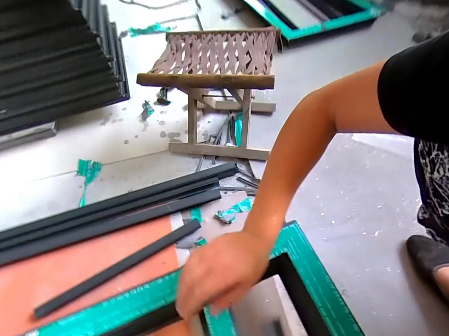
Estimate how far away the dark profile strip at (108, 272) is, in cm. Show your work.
Endpoints: (32, 317), (199, 222)
Real size ≈ 44.3 cm
Size in the image = √((199 - 32)² + (317 - 222)²) = 192 px
Focal length ≈ 230 px
Distance from the camera = focal length · real size / size in the image = 230 · 44.3 / 192 = 53.1 cm
